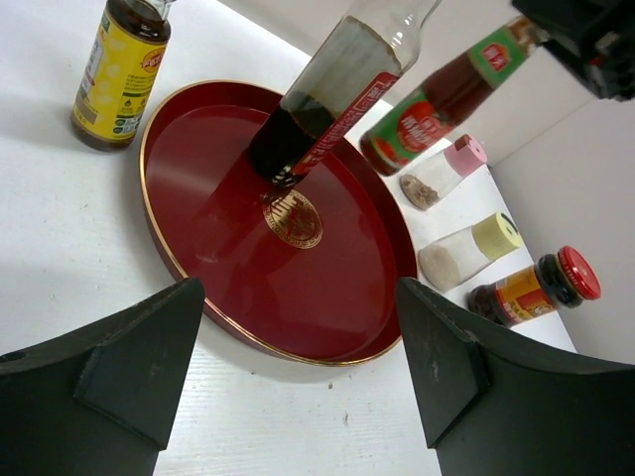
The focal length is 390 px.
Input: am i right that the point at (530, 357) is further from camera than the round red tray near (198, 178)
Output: No
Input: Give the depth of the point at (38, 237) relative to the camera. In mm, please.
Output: 234mm
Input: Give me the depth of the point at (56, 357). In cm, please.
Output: 7cm
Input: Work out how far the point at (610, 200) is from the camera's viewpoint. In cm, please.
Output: 72cm
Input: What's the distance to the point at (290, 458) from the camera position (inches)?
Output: 10in
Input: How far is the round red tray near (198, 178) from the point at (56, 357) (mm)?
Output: 272mm
